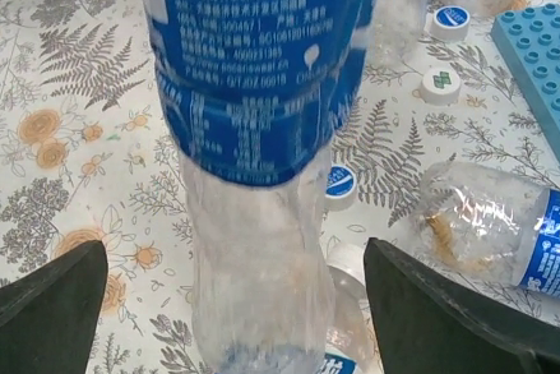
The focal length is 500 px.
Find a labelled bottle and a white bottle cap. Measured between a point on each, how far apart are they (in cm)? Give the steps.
Labelled bottle: at (496, 226), depth: about 27.3 cm
White bottle cap: at (339, 193), depth: about 34.4 cm
Offset in the image plane: about 7.4 cm
Depth offset = 34.4 - 27.3 = 7.1 cm
Total distance = sqrt(offset in the image plane^2 + depth offset^2) = sqrt(7.4^2 + 7.1^2) = 10.3 cm
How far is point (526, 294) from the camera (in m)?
0.30
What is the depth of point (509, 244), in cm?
27.1
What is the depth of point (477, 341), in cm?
7.9
